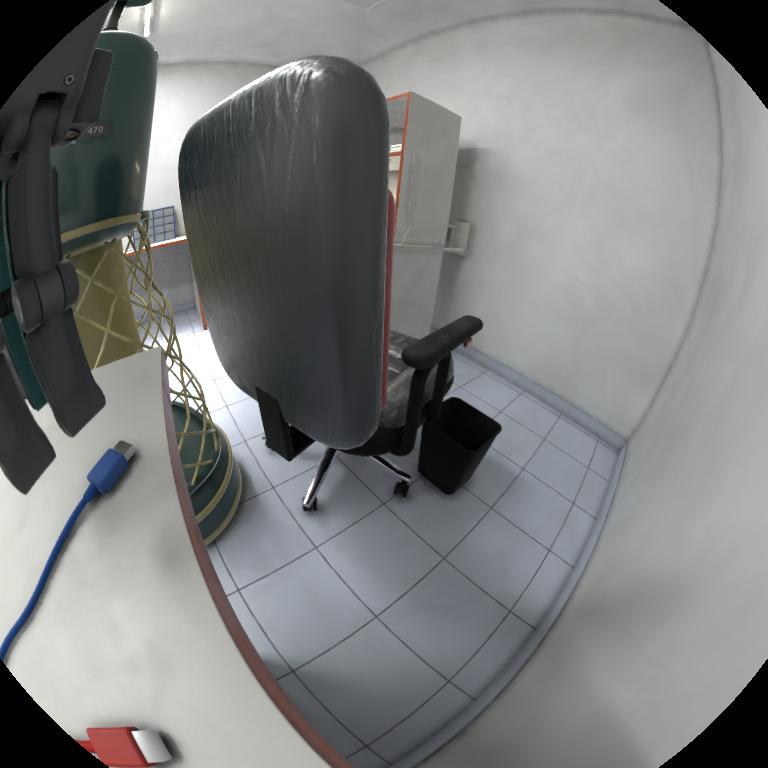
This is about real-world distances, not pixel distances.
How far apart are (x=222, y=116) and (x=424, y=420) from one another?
730 millimetres

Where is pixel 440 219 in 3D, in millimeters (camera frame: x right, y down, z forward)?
(313, -913, 1376)

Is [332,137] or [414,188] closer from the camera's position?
[332,137]

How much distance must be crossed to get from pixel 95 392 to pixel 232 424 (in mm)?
1248

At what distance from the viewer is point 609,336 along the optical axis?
1.124 m

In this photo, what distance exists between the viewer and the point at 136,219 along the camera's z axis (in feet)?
1.229

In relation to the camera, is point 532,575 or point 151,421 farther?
point 532,575

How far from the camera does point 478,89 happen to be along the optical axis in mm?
1032

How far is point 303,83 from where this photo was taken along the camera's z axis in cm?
15.3

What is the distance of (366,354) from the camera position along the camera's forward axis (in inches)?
13.70

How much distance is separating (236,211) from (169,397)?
0.270 m

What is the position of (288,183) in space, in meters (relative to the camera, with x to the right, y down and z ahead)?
(-0.100, -0.209, 0.234)

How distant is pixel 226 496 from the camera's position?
745 mm

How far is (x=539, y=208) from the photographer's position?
1.178m

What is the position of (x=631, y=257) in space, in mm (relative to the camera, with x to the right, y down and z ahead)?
(1186, -606, 898)

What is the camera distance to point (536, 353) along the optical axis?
1.504 metres

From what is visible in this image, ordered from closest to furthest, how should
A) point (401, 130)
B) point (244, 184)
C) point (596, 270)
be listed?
point (244, 184), point (596, 270), point (401, 130)

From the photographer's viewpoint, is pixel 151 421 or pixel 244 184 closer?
pixel 151 421

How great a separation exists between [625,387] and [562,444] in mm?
473

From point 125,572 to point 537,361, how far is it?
70.17 inches

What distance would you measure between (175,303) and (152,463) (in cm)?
294.7

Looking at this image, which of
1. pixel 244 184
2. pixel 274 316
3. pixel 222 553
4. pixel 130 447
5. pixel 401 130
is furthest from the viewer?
pixel 401 130

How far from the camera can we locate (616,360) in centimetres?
112.5
